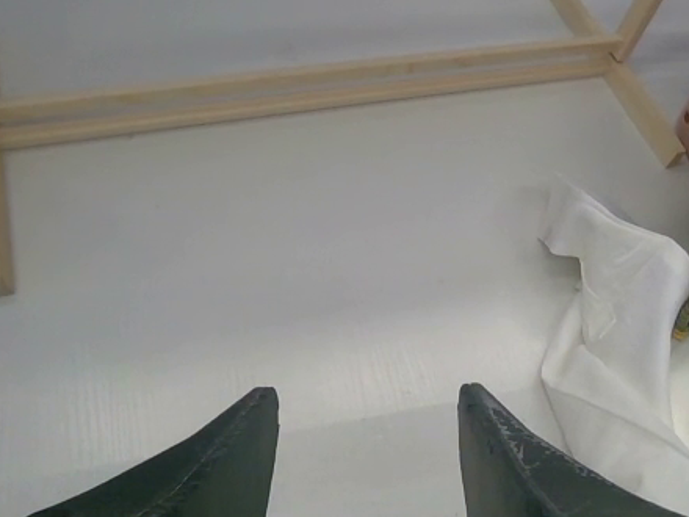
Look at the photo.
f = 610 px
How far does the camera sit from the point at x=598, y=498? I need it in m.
0.075 metres
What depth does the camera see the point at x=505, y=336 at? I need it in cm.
46.3 centimetres
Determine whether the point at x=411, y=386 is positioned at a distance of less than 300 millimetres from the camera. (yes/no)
No
